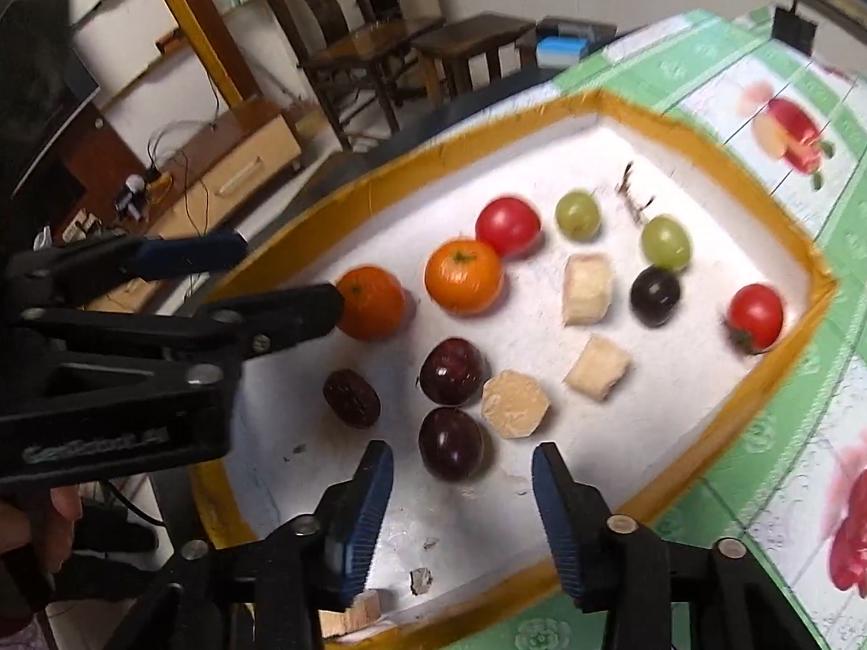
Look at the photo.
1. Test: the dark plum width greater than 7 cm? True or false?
false
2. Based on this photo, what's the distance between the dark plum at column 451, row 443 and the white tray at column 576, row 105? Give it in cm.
21.6 cm
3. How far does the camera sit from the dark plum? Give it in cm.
14.0 cm
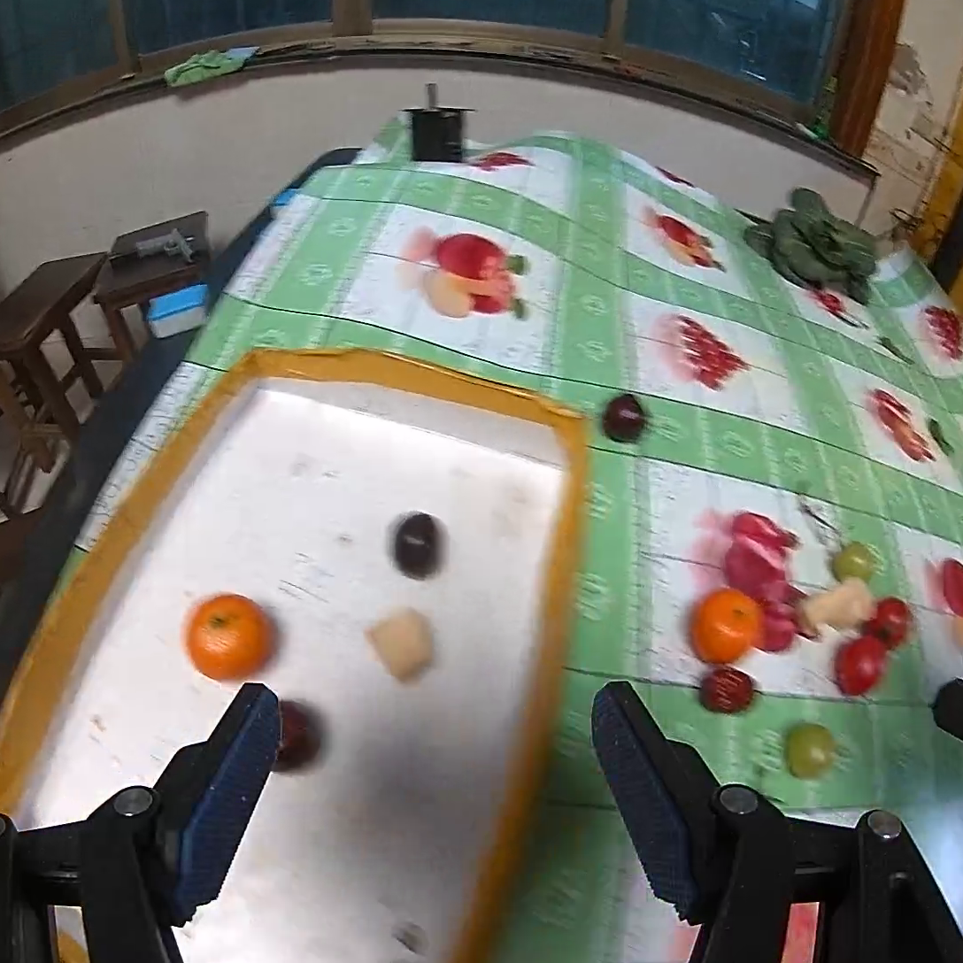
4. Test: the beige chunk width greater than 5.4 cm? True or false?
false
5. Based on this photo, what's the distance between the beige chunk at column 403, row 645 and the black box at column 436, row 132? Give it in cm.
49.6 cm
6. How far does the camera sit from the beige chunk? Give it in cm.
20.9 cm
